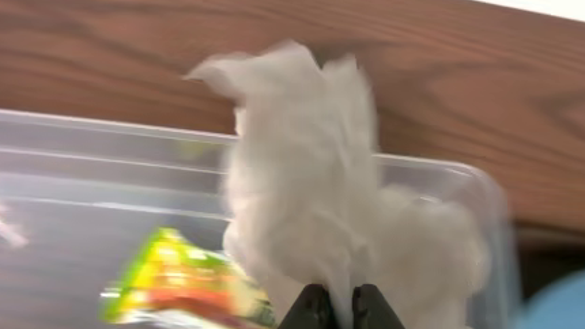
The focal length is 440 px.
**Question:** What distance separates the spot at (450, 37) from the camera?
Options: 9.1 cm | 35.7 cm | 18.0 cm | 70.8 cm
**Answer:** 35.7 cm

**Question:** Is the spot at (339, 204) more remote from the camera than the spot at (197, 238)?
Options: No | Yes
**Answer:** No

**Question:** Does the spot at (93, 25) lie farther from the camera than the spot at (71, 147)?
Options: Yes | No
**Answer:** Yes

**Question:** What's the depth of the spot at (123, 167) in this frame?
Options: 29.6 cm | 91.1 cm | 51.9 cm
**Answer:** 29.6 cm

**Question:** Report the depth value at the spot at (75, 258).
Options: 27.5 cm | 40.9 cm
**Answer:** 27.5 cm

